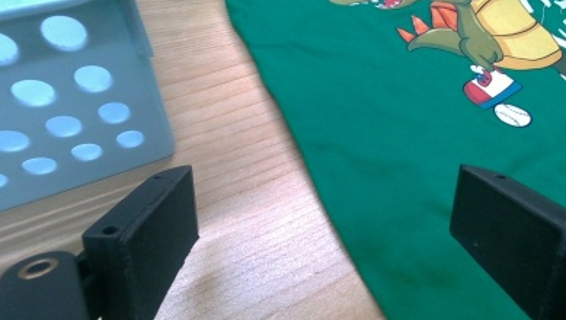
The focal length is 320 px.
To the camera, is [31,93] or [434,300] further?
[434,300]

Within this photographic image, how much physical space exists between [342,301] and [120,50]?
109 millimetres

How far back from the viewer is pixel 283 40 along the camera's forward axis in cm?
18.8

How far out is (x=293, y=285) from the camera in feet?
0.38

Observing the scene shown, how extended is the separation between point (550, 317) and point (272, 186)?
0.10 meters

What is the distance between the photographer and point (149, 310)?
0.223 ft

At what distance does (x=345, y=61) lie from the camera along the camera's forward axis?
0.18m

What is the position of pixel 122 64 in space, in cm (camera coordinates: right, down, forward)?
(-4.7, -2.8, 9.3)

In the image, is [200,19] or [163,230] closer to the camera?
[163,230]

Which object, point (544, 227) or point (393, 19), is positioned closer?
point (544, 227)

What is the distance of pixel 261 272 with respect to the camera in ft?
0.39

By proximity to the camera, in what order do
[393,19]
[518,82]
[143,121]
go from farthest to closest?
[393,19] → [518,82] → [143,121]

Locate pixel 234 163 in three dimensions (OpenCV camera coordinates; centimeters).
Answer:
(-2.1, 0.2, 14.2)

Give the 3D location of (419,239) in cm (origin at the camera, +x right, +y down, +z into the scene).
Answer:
(5.6, 3.2, 12.7)

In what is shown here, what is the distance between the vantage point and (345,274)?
0.392ft

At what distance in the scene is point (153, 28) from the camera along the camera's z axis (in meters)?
0.19

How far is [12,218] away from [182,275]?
7.0cm

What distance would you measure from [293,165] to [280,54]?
2.88 inches

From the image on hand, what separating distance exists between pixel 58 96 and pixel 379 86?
0.14 m

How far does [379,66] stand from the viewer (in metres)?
0.18

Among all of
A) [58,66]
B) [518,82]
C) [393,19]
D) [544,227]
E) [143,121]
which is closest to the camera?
[544,227]

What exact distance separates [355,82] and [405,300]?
0.11 m

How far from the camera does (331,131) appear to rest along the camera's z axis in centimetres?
15.4
